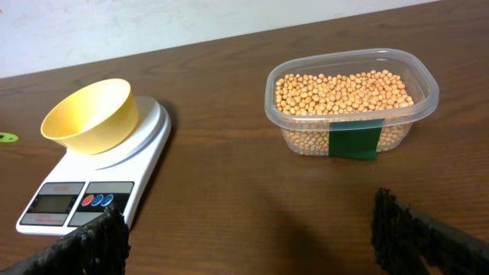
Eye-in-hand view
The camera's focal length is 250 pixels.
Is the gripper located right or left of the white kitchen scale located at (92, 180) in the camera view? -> right
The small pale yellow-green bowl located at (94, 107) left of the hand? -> yes
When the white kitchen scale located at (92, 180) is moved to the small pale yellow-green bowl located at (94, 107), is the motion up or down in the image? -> up
